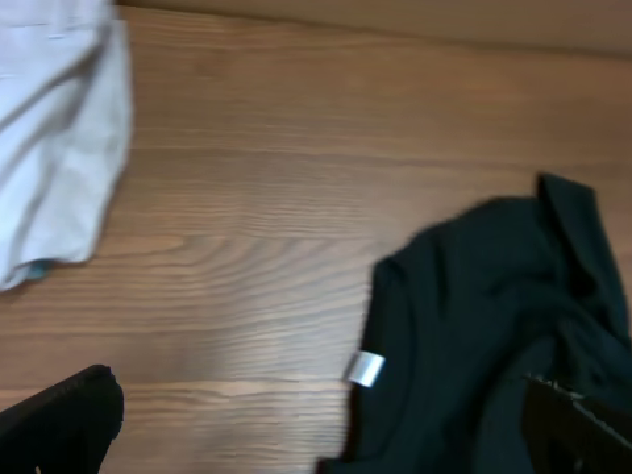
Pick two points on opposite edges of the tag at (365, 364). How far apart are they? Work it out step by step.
Actual size ≈ 2.8 cm
Edge pixels: (357, 385), (371, 353)
Size in the image = √((371 - 357)² + (385 - 353)²) = 35 px
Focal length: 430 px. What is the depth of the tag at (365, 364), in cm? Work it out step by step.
Depth = focal length × actual size / size in the image = 430 × 2.8 / 35 = 34.4 cm
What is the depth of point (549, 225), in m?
0.436
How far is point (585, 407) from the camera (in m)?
0.075
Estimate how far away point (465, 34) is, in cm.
50.1
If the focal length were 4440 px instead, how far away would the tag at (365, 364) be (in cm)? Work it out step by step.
Depth = focal length × actual size / size in the image = 4440 × 2.8 / 35 = 355.2 cm
